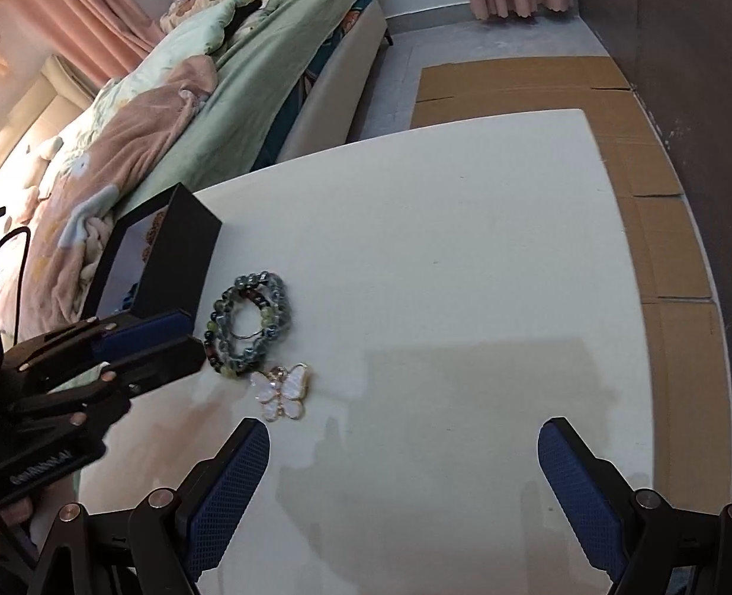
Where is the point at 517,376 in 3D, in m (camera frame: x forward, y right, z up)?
(0.148, 0.067, -0.034)

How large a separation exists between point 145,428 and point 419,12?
1.746 m

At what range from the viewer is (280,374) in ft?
0.668

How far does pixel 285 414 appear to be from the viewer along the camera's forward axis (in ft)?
0.626

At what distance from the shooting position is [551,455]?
3.60 inches

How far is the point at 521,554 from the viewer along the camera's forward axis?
0.363 feet

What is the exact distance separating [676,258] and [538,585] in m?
0.694

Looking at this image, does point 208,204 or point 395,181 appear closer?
point 395,181

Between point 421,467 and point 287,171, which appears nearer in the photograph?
point 421,467

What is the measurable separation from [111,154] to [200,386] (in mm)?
505

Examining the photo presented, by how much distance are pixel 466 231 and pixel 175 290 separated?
0.678 feet

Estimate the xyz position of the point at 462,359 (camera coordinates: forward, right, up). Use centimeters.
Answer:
(16.4, 4.5, -2.9)

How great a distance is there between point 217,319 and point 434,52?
1.380 metres

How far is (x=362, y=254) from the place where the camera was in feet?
0.717

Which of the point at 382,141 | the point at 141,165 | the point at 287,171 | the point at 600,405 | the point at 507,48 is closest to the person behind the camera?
the point at 600,405

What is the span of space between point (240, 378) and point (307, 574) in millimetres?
123

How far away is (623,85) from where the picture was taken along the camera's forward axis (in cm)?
74.5

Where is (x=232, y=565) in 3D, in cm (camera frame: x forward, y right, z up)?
(15.8, -8.2, -15.1)

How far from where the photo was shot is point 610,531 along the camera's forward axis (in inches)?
2.07

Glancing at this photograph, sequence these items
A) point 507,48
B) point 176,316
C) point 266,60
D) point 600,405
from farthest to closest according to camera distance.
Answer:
point 507,48 > point 266,60 > point 176,316 > point 600,405

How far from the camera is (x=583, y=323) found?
0.472 feet

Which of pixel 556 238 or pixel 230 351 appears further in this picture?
pixel 230 351

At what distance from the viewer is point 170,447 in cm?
21.6
